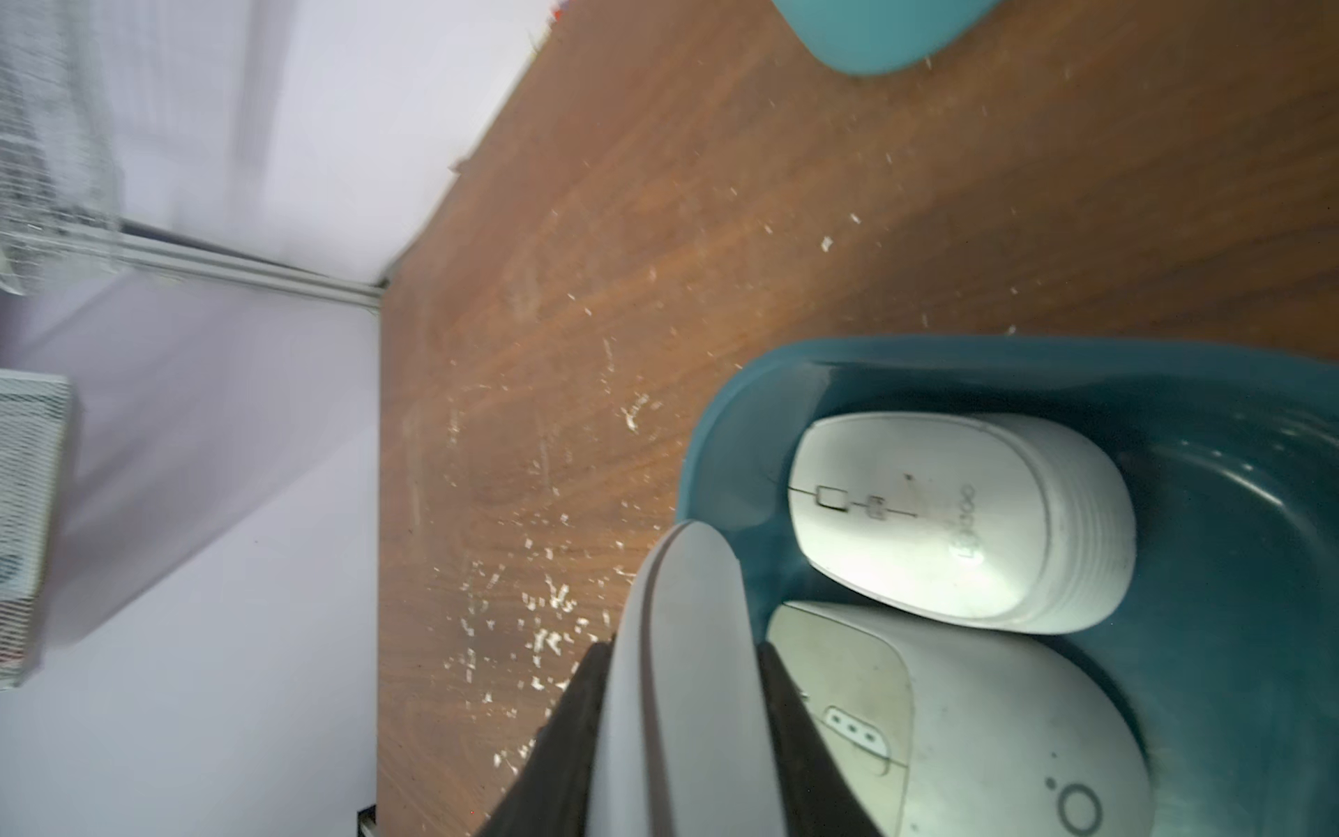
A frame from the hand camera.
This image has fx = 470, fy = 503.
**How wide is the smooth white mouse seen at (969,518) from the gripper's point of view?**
54mm

